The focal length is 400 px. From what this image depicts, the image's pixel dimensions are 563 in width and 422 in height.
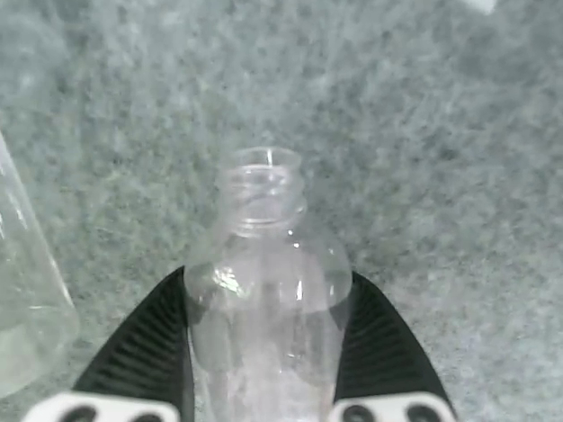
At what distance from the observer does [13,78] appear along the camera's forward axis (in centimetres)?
10.8

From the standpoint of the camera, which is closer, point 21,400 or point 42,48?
point 42,48

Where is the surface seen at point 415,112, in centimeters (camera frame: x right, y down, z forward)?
(3.5, -2.5, 10.5)

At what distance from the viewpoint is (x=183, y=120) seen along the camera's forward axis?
0.359 ft

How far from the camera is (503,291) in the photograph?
0.125 m

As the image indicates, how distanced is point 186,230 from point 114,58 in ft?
0.163

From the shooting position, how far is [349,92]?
10.4 cm

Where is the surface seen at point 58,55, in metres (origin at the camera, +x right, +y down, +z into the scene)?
(-0.057, -0.040, 0.105)

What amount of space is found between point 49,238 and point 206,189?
0.053 meters

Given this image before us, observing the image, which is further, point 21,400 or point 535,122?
point 21,400

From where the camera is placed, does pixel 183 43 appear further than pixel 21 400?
No

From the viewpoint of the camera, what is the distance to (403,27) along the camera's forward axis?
0.318 ft

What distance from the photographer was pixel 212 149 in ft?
0.367

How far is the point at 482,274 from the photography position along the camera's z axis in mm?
123

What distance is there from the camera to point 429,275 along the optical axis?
0.125 m

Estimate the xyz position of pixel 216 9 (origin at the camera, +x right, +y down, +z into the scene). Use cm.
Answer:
(-1.6, -4.8, 9.8)

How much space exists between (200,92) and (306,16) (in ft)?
0.106

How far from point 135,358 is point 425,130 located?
90mm

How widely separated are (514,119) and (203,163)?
3.26 inches

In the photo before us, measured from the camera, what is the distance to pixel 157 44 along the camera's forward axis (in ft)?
0.335

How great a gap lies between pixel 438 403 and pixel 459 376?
0.233 ft
